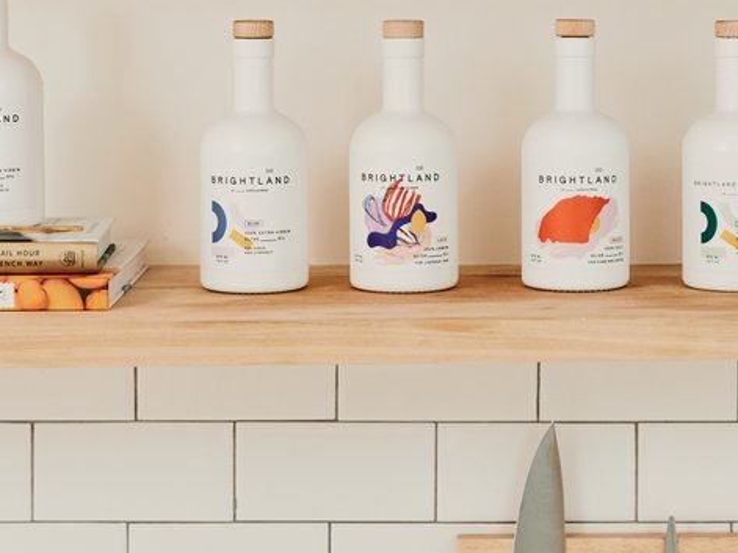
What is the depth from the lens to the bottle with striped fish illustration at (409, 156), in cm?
124.1
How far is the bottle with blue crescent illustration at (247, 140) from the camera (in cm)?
123.0
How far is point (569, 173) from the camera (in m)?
1.24
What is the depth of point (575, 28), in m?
1.27
